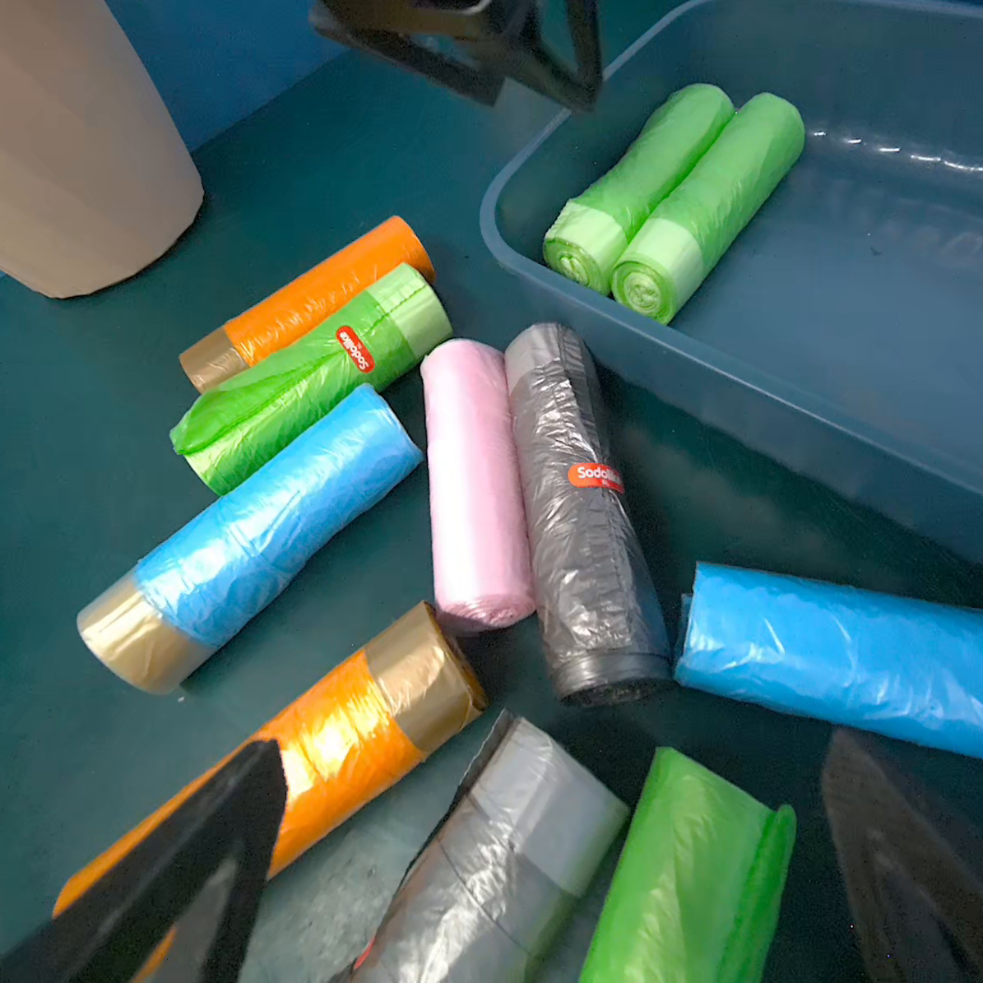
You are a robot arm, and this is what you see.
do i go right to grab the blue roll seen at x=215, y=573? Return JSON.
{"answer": false}
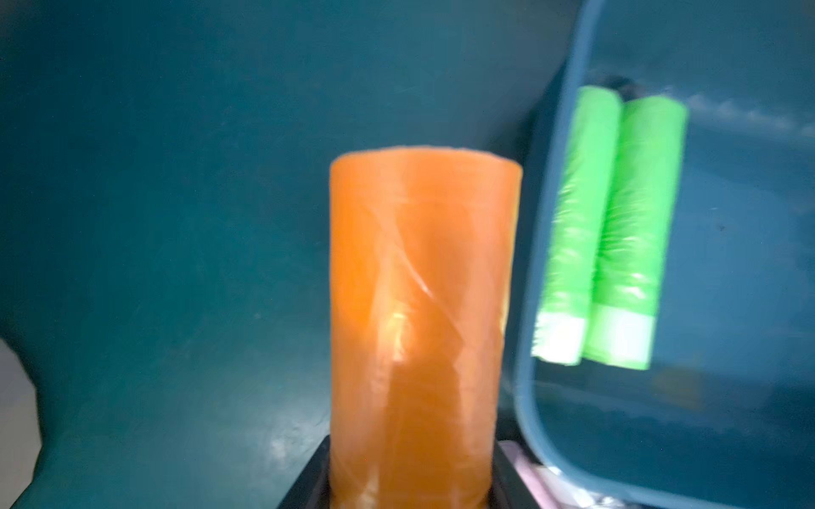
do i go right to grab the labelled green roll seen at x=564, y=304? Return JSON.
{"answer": true}
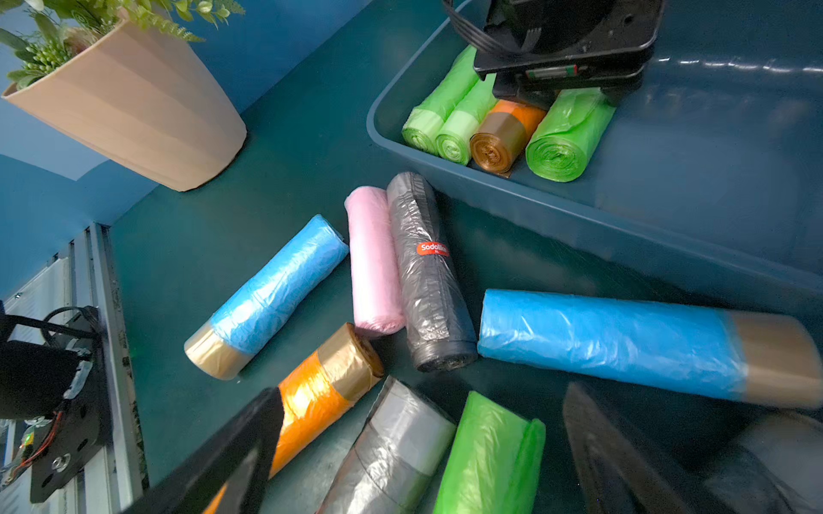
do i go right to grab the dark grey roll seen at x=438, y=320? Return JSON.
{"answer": true}
